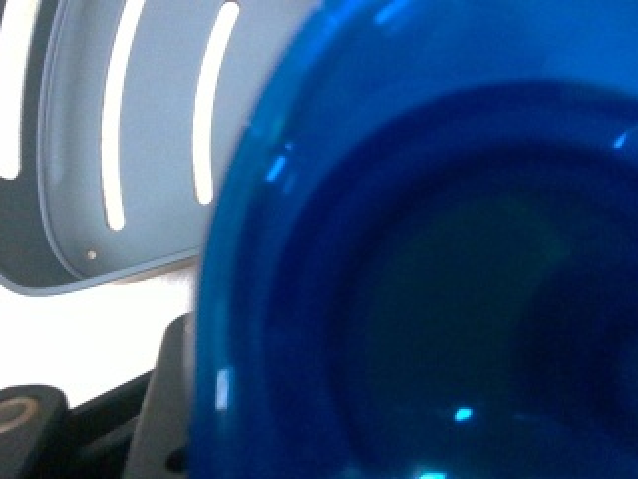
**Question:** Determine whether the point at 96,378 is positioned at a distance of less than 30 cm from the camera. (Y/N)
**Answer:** Y

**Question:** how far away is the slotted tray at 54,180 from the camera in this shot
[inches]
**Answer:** 7.7 in

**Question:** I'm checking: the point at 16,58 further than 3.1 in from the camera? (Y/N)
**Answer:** Y

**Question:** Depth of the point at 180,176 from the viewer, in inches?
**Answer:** 7.6 in

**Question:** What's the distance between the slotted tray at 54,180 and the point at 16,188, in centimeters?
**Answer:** 1.6 cm

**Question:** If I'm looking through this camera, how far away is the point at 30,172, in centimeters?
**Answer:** 19.1 cm

